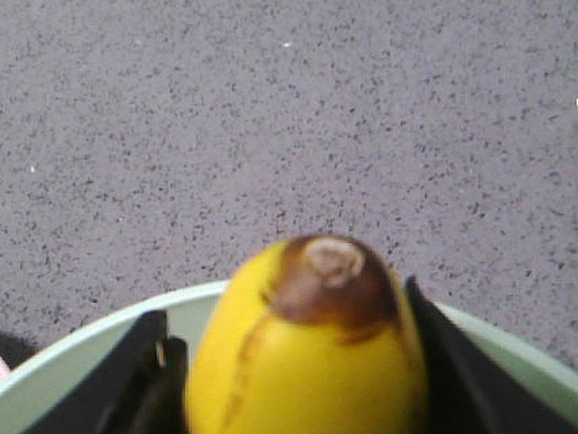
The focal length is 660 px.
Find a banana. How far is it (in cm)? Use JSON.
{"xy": [305, 387], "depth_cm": 8.0}
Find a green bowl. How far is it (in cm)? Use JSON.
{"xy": [35, 386], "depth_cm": 16.7}
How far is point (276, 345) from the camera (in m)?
0.080
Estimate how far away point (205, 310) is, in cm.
16.6
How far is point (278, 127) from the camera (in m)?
0.327
